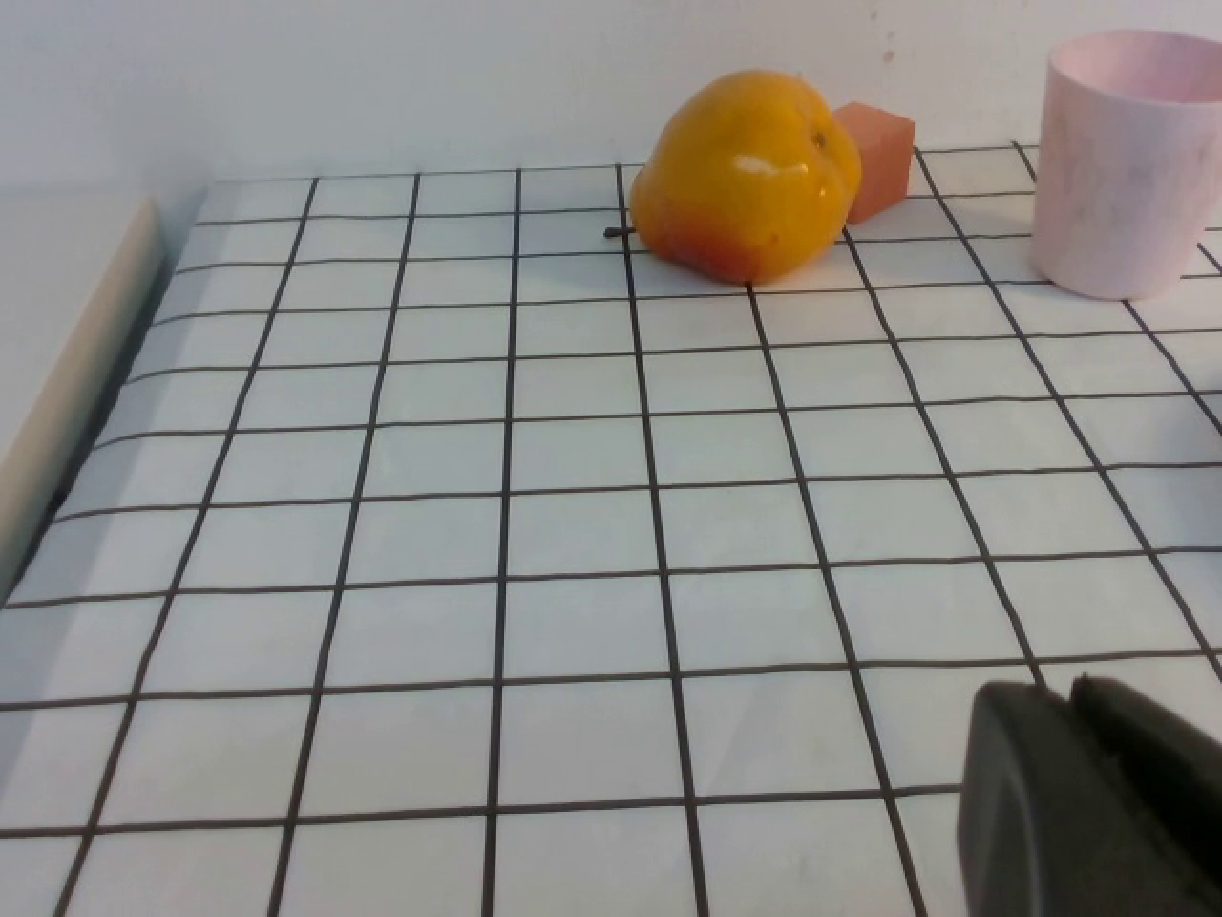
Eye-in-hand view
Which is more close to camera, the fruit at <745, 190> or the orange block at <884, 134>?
the fruit

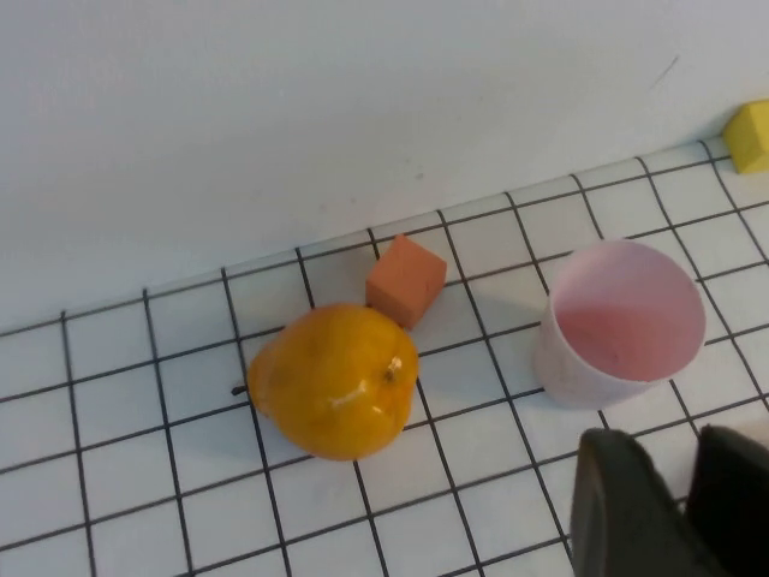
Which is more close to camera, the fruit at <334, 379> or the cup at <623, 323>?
the fruit

